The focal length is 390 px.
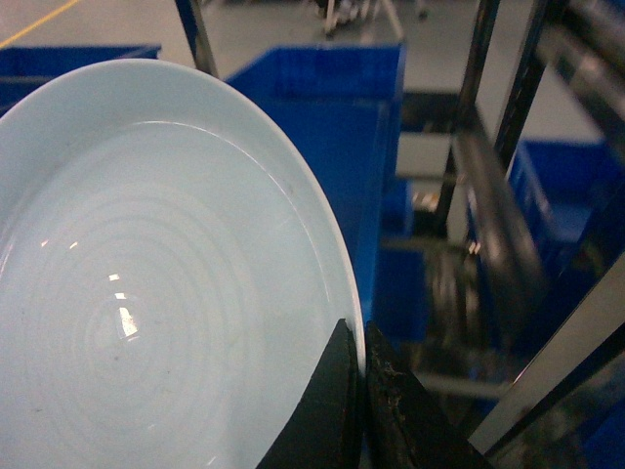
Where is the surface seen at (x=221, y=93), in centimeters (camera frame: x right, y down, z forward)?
(-2.7, -4.1, 10.5)

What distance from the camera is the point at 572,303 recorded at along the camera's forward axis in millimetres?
291

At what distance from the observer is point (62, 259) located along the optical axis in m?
0.139

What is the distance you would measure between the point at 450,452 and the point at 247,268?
75 millimetres

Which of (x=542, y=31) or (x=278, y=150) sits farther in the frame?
(x=542, y=31)

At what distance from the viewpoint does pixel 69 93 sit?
0.124 metres

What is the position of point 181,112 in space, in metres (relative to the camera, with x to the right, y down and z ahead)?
(-0.044, -0.041, 0.122)

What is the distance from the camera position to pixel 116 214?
135 millimetres

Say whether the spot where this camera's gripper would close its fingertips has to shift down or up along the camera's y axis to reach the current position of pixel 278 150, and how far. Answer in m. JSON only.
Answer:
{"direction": "up", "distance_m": 0.047}

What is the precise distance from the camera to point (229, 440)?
0.112 metres

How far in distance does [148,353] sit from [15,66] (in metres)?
1.320

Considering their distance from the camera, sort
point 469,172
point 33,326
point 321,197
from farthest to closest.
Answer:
point 469,172 > point 33,326 > point 321,197

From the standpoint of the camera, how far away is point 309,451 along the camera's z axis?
61 mm

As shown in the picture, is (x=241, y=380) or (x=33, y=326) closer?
(x=241, y=380)

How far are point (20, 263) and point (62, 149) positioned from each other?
0.146ft

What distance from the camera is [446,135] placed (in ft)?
3.152

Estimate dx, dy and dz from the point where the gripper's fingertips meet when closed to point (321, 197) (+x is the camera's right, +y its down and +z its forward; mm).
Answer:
(-9, -33, -13)

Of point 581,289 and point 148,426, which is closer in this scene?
point 148,426

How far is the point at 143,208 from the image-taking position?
0.132m

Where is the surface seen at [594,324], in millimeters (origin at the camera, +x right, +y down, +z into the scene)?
(204, 61, 290)

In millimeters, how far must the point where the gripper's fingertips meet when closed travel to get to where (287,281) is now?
24

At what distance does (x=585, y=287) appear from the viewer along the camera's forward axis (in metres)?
0.274

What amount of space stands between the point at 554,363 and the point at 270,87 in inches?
32.53

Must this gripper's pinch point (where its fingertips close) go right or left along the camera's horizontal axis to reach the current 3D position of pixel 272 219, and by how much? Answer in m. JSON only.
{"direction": "left", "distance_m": 0.023}

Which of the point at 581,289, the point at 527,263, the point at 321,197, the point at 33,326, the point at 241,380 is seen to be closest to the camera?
the point at 321,197

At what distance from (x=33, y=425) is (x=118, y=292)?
0.052 metres
